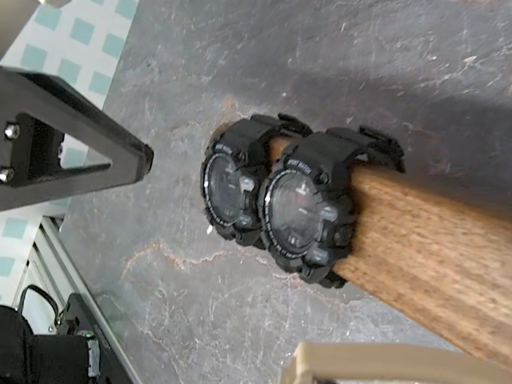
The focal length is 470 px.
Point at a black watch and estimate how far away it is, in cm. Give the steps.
Location: (308, 212)
Edge pixels: (272, 168), (356, 213)
Apparent span = sqrt((356 - 272)^2 + (213 - 168)^2) = 95 px
Physical span: about 4.6 cm
Depth = focal length * physical span / apparent span = 470 * 4.6 / 95 = 22.8 cm
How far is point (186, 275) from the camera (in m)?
0.441
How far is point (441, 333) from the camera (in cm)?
17.9
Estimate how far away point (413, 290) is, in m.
0.188
